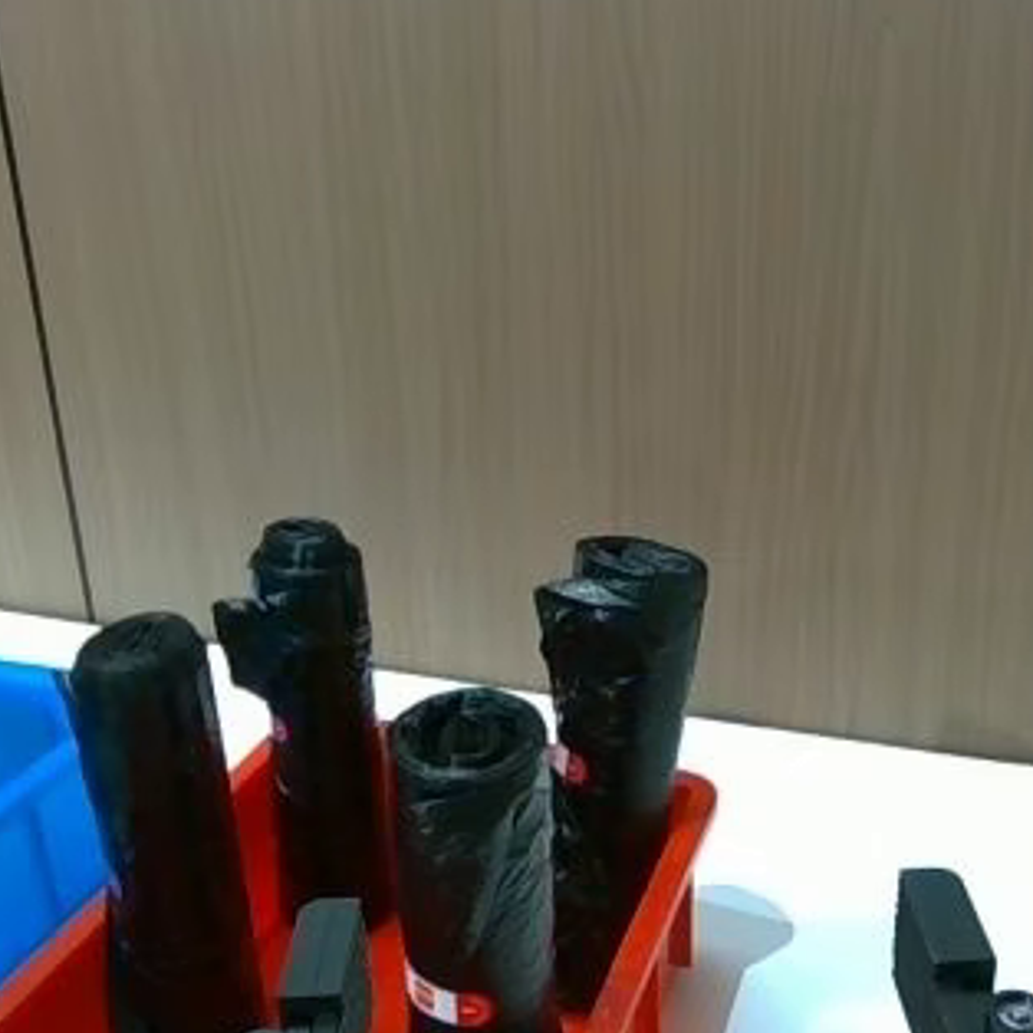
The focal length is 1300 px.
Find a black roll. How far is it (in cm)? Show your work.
Position in the image: (465, 748)
Opposite edges: (408, 959), (549, 952)
Span in pixels = sqrt((549 - 408)^2 + (959 - 952)^2) = 141 px
Real span: about 3.7 cm
Depth = focal length * real span / span in pixels = 1300 * 3.7 / 141 = 34.1 cm
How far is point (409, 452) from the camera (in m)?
0.66
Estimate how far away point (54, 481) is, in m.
0.74
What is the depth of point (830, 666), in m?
0.64
